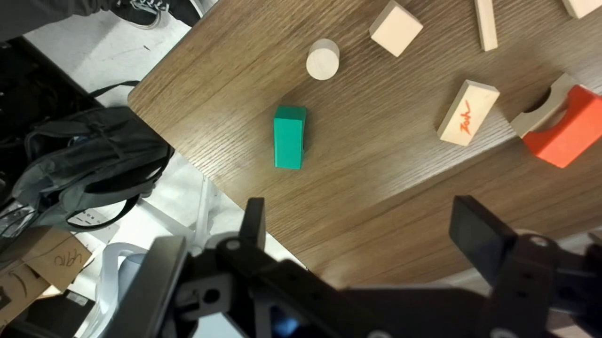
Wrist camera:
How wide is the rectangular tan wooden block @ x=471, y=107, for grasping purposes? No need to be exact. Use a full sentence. In reality, the rectangular tan wooden block @ x=471, y=107 is 35mm wide.
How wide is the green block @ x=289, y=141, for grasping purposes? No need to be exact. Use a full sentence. In reality, the green block @ x=289, y=141 is 31mm wide.
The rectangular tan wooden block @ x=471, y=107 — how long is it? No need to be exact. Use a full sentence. In real life, the rectangular tan wooden block @ x=471, y=107 is about 62mm long.
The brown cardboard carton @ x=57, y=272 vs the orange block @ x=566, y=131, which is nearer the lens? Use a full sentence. Out of the brown cardboard carton @ x=57, y=272 and the orange block @ x=566, y=131, closest to the camera is the orange block.
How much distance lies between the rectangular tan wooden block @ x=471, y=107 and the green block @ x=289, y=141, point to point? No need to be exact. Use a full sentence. Going straight from the rectangular tan wooden block @ x=471, y=107 to the green block @ x=289, y=141 covers 177mm.
